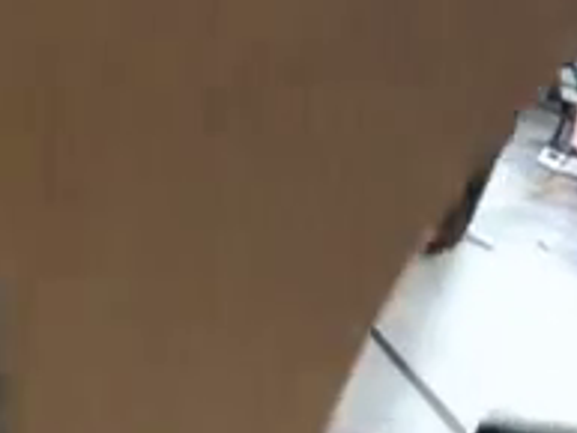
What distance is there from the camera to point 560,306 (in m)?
4.849

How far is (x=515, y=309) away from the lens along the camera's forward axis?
4.603 m

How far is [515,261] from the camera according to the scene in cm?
533.7

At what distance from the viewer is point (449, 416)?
3.520m

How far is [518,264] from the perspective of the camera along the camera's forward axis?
530.6 centimetres
